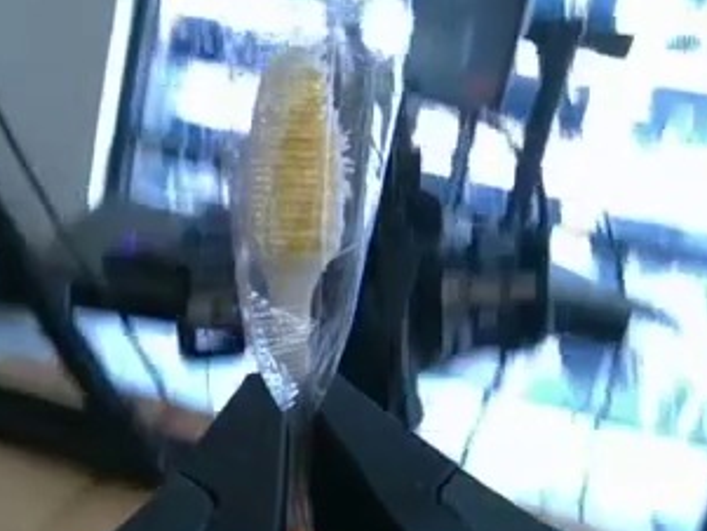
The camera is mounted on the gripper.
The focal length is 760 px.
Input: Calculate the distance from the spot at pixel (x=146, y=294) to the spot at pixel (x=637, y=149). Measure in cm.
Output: Around 288.0 cm
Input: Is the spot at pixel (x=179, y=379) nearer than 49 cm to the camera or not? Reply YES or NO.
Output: NO
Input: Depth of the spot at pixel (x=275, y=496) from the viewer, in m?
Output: Around 0.068 m
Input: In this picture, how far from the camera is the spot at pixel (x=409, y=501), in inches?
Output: Around 2.7 in
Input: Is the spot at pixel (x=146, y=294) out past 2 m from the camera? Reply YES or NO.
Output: NO
